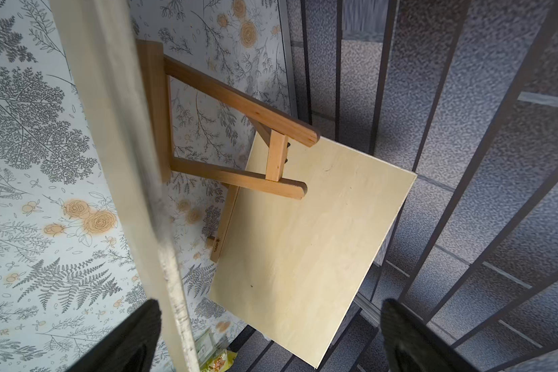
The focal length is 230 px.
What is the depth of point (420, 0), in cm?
31.4
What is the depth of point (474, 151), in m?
0.370
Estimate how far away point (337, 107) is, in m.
0.520
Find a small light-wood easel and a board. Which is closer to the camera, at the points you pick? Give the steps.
Small light-wood easel: pixel (277, 127), depth ~ 26.0 cm
Board: pixel (299, 250), depth ~ 47.0 cm
Compare the depths: 26.0 < 47.0
Answer: small light-wood easel
